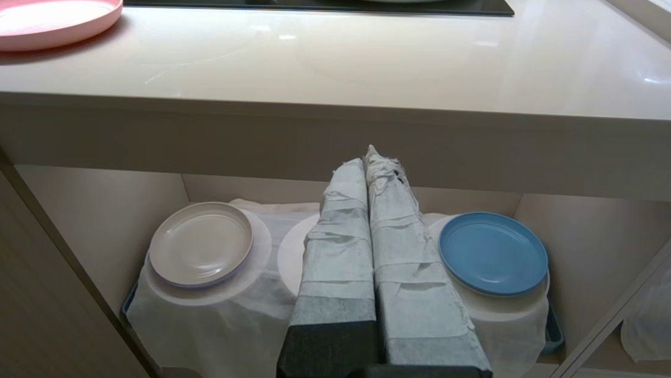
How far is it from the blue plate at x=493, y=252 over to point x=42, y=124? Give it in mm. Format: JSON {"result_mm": 717}
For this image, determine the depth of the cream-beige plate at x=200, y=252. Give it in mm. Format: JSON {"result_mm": 739}
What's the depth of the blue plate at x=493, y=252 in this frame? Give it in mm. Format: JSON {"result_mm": 742}
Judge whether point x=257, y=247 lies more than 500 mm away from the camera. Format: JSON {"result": true}
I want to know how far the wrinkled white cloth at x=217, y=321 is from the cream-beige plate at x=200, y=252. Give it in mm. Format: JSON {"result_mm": 139}
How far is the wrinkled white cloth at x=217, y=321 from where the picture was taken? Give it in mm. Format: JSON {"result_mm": 669}
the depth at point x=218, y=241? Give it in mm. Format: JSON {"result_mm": 756}
